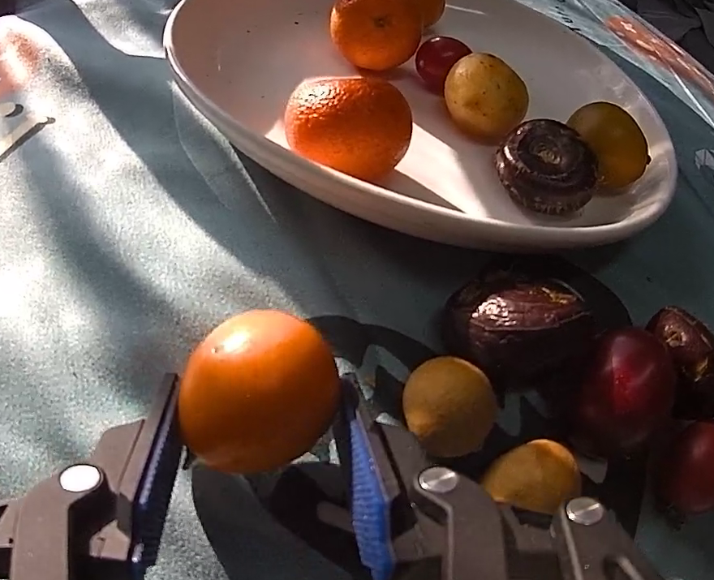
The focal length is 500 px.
Which sits closer to the camera, the point at (296, 467) or the point at (571, 52), in this frame?
It's the point at (296, 467).

Check whether the distance from the camera to the white plate at (233, 61) is below 50 centimetres. Yes or no?
Yes.

When you look at this photo, can you tell me which of the two, the point at (677, 234) or the point at (533, 475), is positioned farther away from the camera that took it?
The point at (677, 234), it's more distant.

nearer the camera? the point at (578, 376) or the orange fruit at (257, 388)
The orange fruit at (257, 388), I think.

Measure the orange fruit at (257, 388) to the white plate at (233, 61), straight line. Report lengths in cm. A rough figure will do.
Approximately 18 centimetres.

I want to know how far the point at (62, 408) is from the camera. Report lengths in cm. A rough figure will do.
Maybe 12 centimetres.

the depth at the point at (553, 47) in cm? A rough figure will do.
It's 28 centimetres away.

